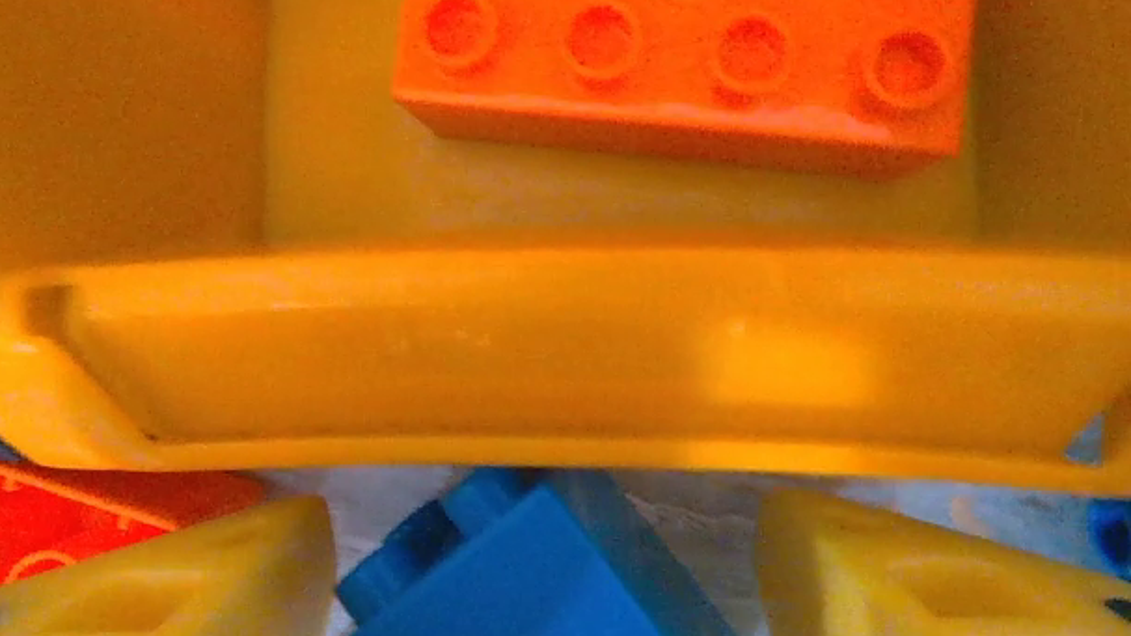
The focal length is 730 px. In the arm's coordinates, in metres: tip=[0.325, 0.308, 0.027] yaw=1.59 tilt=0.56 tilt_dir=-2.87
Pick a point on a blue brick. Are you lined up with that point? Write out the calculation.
Blue brick: at (498, 635)
Where the gripper would land: (545, 528)
Offset right in the picture: about -0.001 m
Offset up in the picture: about -0.004 m
Picture right, in the arm's axes = (cos(yaw), sin(yaw)) = (cos(1.59), sin(1.59)) = (-0.019, 1.000)
Picture up, in the arm's axes = (-sin(yaw), cos(yaw)) = (-1.000, -0.019)
Move = offset right * picture right + offset up * picture up = -0.001 * (-0.019, 1.000) + (-0.004) * (-1.000, -0.019) = (0.004, -0.001) m
Goal = tip + move = (0.325, 0.308) + (0.004, -0.001) = (0.329, 0.307) m
Length of the move = sqrt(0.004^2 + (-0.001)^2) = 0.004 m
Lined up (within 0.02 m)? 0.004 < 0.02, so yes
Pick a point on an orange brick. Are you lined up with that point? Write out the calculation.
Orange brick: at (684, 10)
Where the gripper would land: (545, 528)
Offset right in the picture: about 0.020 m
Offset up in the picture: about 0.061 m
Picture right, in the arm's axes = (cos(yaw), sin(yaw)) = (cos(1.59), sin(1.59)) = (-0.019, 1.000)
Picture up, in the arm's axes = (-sin(yaw), cos(yaw)) = (-1.000, -0.019)
Move = offset right * picture right + offset up * picture up = 0.020 * (-0.019, 1.000) + 0.061 * (-1.000, -0.019) = (-0.061, 0.019) m
Goal = tip + move = (0.325, 0.308) + (-0.061, 0.019) = (0.264, 0.327) m
Length of the move = sqrt((-0.061)^2 + 0.019^2) = 0.064 m
Lined up (within 0.02 m)? 0.064 >= 0.02, so no
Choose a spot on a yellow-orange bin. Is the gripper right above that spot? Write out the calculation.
Yellow-orange bin: at (572, 355)
Where the gripper would land: (545, 528)
Offset right in the picture: about 0.008 m
Offset up in the picture: about 0.024 m
Picture right, in the arm's axes = (cos(yaw), sin(yaw)) = (cos(1.59), sin(1.59)) = (-0.019, 1.000)
Picture up, in the arm's axes = (-sin(yaw), cos(yaw)) = (-1.000, -0.019)
Move = offset right * picture right + offset up * picture up = 0.008 * (-0.019, 1.000) + 0.024 * (-1.000, -0.019) = (-0.024, 0.008) m
Goal = tip + move = (0.325, 0.308) + (-0.024, 0.008) = (0.301, 0.316) m
Length of the move = sqrt((-0.024)^2 + 0.008^2) = 0.025 m
Lined up (within 0.02 m)? 0.025 >= 0.02, so no
